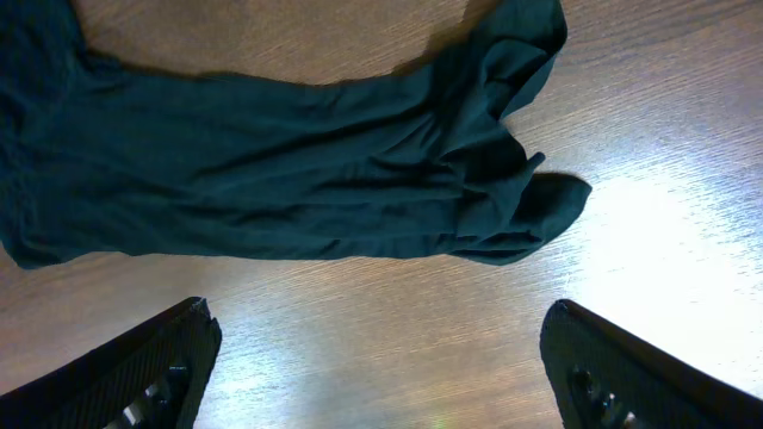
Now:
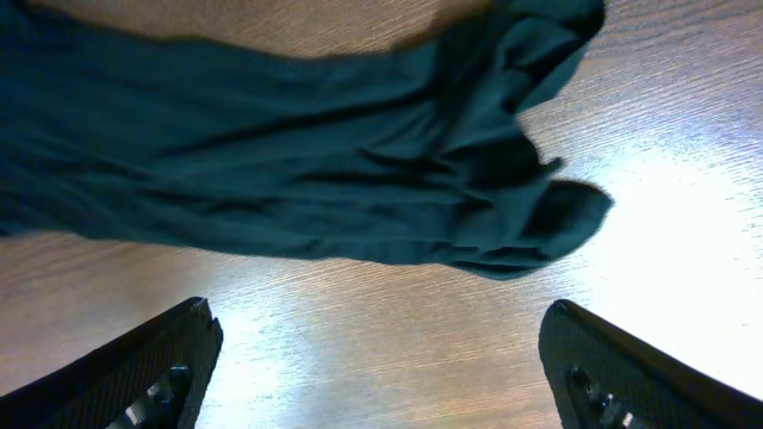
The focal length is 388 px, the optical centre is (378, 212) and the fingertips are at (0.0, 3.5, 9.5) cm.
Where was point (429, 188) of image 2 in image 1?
[432, 187]
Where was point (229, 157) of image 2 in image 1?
[256, 172]
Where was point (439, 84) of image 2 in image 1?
[434, 99]
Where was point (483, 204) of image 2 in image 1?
[479, 197]
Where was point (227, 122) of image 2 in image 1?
[255, 142]
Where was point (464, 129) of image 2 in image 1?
[458, 134]
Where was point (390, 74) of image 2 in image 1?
[394, 94]
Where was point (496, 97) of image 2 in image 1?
[482, 105]
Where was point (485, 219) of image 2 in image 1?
[481, 210]
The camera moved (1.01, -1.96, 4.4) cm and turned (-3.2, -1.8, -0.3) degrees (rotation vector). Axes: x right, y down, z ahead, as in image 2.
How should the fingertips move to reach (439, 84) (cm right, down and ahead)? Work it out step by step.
In image 1: (434, 99)
Lens distortion: small
Without the rotation = (434, 99) rotated by (3.2, 1.8, 0.3) degrees = (448, 75)
Parallax in x = 448 - 439 = 9 px, too small to triangulate
Depth ≈ 23.7 cm
Right of the camera = (x - centre x) × depth / focal length = (439 - 378) × 23.7 / 388 = 3.7 cm
Down from the camera = (y - centre y) × depth / focal length = (84 - 212) × 23.7 / 388 = -7.8 cm
From the fingertips = (right, down, depth) - fingertips = (3.7, -7.8, 23.7) - (0.0, 3.5, 9.5) = (3.7, -11.3, 14.2) cm
Between the fingers? no
